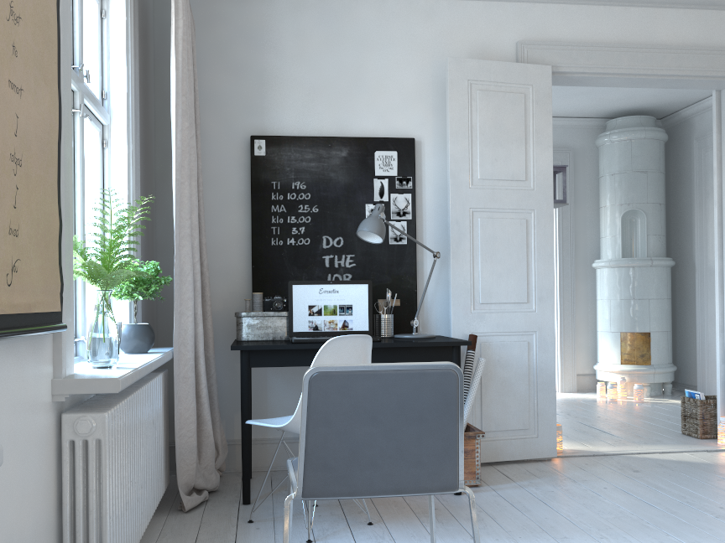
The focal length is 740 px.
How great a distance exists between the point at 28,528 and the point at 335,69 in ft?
10.5

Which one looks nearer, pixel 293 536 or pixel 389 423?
pixel 389 423

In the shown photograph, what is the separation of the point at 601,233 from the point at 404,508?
491 centimetres

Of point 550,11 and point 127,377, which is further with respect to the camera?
point 550,11

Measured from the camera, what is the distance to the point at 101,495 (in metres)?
2.17

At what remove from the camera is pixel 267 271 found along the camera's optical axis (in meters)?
4.21

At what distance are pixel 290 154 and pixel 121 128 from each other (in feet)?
3.78

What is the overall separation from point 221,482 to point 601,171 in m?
5.23

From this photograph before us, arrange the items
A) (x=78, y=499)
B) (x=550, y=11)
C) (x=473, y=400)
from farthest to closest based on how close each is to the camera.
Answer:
(x=550, y=11) > (x=473, y=400) > (x=78, y=499)

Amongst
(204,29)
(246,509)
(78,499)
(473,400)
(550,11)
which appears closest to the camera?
(78,499)

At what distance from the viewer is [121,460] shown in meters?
2.31

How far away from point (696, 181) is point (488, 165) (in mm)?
3831

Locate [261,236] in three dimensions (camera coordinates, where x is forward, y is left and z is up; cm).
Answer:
(422, 57, 20)

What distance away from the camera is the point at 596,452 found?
456cm

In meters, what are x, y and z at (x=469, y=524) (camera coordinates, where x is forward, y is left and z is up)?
(3.14, -0.46, -1.08)

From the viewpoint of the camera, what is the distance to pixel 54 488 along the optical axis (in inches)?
81.5

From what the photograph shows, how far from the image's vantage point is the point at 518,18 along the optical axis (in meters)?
4.54

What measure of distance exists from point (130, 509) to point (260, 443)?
1.79 m

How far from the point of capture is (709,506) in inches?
133

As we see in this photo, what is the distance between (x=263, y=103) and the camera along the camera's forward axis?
14.1 ft

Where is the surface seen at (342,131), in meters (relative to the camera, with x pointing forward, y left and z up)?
(4.36, 0.12, 0.82)

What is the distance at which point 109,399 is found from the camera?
239 cm

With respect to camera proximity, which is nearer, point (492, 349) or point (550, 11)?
point (492, 349)
